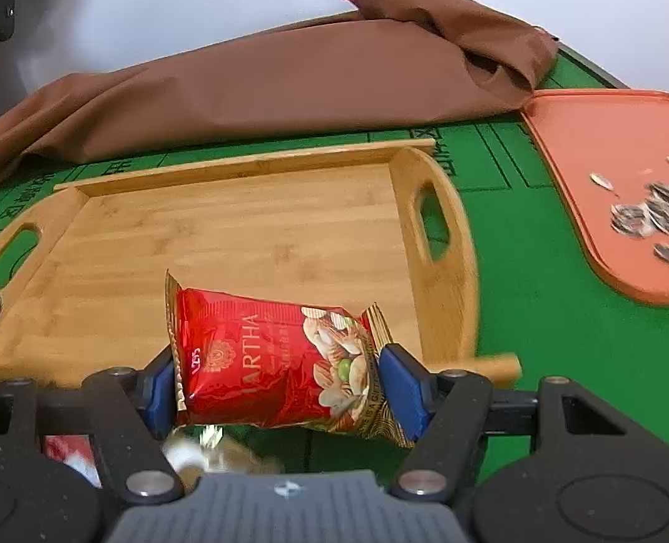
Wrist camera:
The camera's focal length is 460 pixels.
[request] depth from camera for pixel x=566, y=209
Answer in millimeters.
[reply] The camera is 331 mm from pixel x=566, y=209.
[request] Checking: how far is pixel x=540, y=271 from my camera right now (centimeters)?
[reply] Close to 28.5 cm.
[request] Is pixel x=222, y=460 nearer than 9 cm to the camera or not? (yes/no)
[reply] no
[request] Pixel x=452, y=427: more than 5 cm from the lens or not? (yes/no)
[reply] yes
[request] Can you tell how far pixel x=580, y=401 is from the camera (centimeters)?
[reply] Estimated at 8.2 cm.
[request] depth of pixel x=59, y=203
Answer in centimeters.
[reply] I'd estimate 38.2 cm.
